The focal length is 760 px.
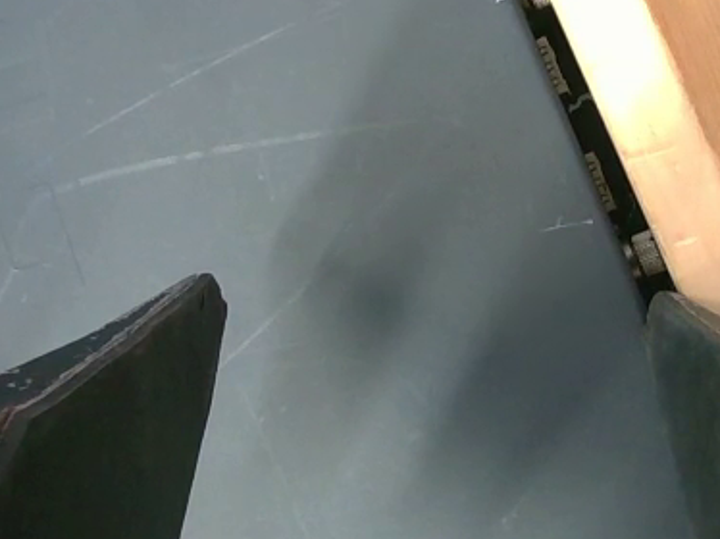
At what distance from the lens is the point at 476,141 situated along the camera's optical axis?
6.14 inches

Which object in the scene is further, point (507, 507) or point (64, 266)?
point (64, 266)

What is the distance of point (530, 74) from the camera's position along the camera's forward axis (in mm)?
151

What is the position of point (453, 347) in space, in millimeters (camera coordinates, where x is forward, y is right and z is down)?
(163, 20, 17)

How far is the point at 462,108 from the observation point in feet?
0.513

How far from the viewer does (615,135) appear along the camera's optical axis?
0.460ft

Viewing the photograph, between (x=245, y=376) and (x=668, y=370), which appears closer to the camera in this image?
(x=668, y=370)

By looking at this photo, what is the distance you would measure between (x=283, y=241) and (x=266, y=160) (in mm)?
19

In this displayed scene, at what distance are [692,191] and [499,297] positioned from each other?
0.146 ft

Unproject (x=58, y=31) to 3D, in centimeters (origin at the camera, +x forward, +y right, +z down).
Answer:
(19.4, -7.6, -6.0)

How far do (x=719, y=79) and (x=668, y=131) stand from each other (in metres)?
0.049

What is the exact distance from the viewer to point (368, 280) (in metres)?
0.169

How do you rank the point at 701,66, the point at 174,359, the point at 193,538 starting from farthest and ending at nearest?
the point at 193,538, the point at 701,66, the point at 174,359

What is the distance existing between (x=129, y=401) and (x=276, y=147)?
79mm

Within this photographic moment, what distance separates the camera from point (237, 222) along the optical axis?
0.591ft

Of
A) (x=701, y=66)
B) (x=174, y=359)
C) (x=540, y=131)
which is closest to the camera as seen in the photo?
(x=174, y=359)

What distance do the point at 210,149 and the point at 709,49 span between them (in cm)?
12.2

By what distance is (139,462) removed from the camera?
11.5 centimetres

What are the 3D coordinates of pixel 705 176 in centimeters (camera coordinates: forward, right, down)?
(13.4, 6.4, -1.7)

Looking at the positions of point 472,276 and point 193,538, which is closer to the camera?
point 472,276

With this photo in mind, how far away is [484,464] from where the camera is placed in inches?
6.42

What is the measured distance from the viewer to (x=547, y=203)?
0.152 metres

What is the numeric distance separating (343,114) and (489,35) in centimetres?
3.7
